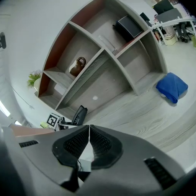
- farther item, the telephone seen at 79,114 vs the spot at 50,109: The spot at 50,109.
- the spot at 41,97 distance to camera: 0.407 m.
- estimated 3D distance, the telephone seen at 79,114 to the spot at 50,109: 0.840 m.
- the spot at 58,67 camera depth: 0.362 m.
